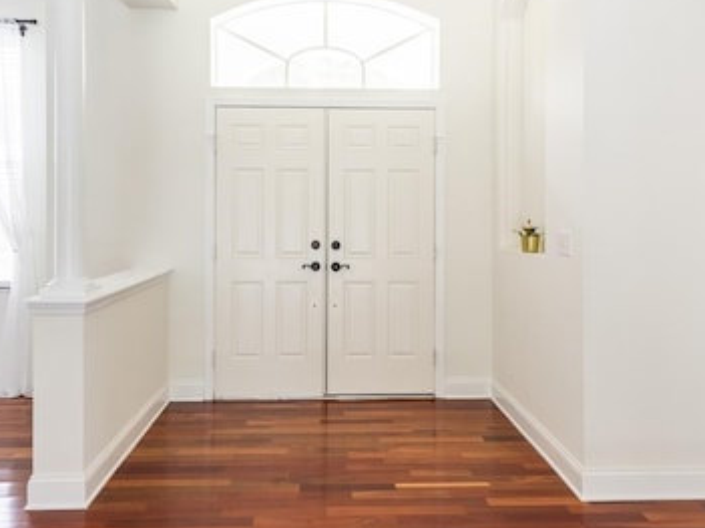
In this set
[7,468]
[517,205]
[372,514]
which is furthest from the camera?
[517,205]

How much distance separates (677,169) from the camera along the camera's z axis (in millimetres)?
3301

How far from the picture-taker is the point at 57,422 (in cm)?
334

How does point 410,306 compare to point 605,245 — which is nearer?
point 605,245

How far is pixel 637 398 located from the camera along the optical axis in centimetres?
336

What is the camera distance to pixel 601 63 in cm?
330

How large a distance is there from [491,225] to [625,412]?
214 centimetres

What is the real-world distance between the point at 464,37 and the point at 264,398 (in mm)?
2958

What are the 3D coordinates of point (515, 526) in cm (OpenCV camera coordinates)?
(67, 108, 305)

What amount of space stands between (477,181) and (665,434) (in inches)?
94.7

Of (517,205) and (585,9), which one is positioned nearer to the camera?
(585,9)

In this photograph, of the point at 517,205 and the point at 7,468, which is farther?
the point at 517,205

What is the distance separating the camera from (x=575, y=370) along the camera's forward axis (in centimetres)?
347

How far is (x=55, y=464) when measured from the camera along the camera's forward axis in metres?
3.33

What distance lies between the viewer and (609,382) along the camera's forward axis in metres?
3.36

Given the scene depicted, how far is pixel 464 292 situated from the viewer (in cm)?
530

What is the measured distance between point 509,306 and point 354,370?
1242 mm

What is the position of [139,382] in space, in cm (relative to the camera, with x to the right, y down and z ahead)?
(-126, 70, 443)

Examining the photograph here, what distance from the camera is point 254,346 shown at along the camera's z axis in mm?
5312

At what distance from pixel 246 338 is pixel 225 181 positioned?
113cm

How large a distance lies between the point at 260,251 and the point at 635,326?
279 cm

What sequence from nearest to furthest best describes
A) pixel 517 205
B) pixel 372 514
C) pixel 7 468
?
1. pixel 372 514
2. pixel 7 468
3. pixel 517 205

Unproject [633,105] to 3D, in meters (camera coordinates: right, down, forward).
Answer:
(1.29, -0.73, 3.30)
